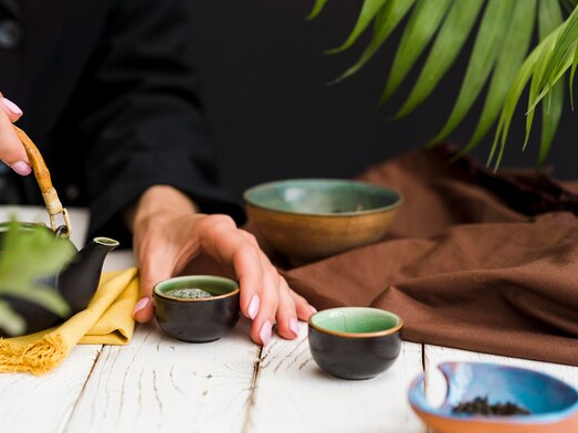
So how far is the green ceramic bowl at (321, 215) from the small tea cup at (355, 341) (centimeters)? Roughly is fine. Spell it out.
Twenty-five centimetres
So how far is the yellow cloth napkin at (63, 337) from the green plant leaf at (506, 63) (centimeters)? Roughly is fine. Spell it out.
Forty-eight centimetres
So how far is the surface at (508, 11) from the surface at (122, 31) (centimeters)? Roughly is fine. Spell it out.
Forty-six centimetres
So how far is the surface at (102, 86) from the surface at (559, 326) (centimeters)? Roughly is fine. Spell it out.
Sixty-two centimetres
Range to the green ceramic bowl at (321, 215) (centimeters)? Roughly is fine. Spell it out.
One hundred twenty-one centimetres
The small tea cup at (355, 341) is how far from the camera (centimeters)? Roughly is fine. Spell it out.
Ninety-eight centimetres
Of the green plant leaf at (506, 63) and the yellow cloth napkin at (63, 337), which is a longer way from the camera?
The green plant leaf
The surface at (508, 11) — depth (centimeters)? Roughly is fine. Spell it out.
One hundred twenty-three centimetres
